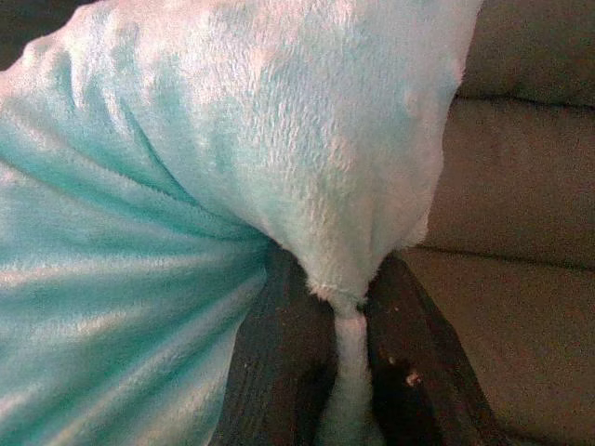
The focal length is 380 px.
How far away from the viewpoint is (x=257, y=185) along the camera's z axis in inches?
2.68

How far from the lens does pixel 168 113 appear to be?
0.083 meters

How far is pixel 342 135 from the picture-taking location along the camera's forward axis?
63 mm

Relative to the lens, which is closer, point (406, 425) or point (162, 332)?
point (406, 425)

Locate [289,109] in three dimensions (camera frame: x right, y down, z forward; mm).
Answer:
(-1, -19, 65)

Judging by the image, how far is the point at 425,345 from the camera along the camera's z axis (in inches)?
2.49

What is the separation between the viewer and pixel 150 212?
0.316ft

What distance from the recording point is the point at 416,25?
0.073 m

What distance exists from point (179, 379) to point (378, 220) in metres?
0.060

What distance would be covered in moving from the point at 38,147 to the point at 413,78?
0.315 feet

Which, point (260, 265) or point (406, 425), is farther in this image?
point (260, 265)

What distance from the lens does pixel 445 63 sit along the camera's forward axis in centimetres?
7.7

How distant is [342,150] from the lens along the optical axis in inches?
2.47

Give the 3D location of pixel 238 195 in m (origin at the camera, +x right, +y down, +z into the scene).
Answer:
(-0.012, -0.005, 0.076)

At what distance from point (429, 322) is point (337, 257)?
20mm

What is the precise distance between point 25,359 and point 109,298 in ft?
0.069

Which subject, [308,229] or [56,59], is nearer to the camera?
[308,229]

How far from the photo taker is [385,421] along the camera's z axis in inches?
2.67

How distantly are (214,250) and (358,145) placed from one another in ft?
0.164

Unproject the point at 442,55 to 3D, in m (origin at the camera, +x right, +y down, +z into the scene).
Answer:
(0.029, -0.033, 0.077)
